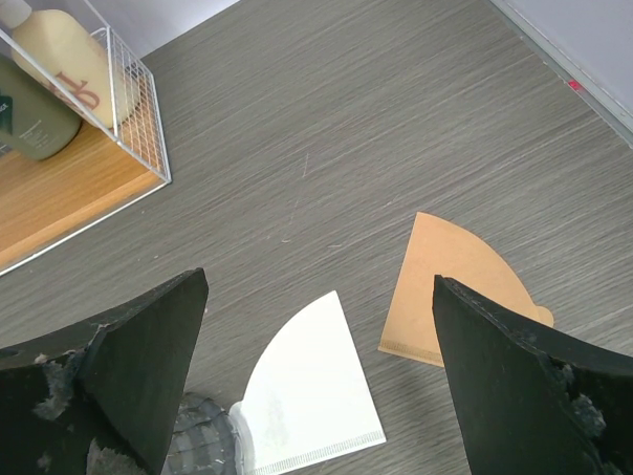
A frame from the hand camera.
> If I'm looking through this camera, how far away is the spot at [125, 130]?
19.8 inches
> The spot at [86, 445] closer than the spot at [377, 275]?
yes
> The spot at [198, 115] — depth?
19.2 inches
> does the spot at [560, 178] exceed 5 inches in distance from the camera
yes
